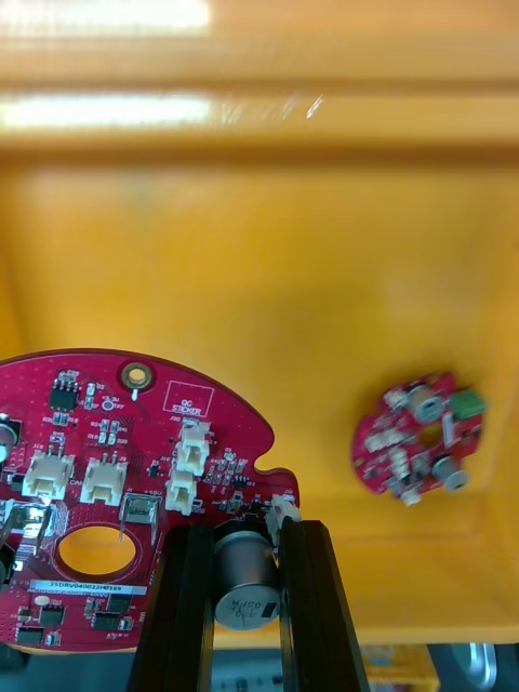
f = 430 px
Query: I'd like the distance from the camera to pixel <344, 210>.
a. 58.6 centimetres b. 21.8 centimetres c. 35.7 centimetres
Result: b
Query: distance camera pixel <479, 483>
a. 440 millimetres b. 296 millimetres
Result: b
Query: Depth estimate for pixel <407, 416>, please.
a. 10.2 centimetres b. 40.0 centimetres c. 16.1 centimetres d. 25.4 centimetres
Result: d
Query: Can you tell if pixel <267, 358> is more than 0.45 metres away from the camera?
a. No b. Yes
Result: a
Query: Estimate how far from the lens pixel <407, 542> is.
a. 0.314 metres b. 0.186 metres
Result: a
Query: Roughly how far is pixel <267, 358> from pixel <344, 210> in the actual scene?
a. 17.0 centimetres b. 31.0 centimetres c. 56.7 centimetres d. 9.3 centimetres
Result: d
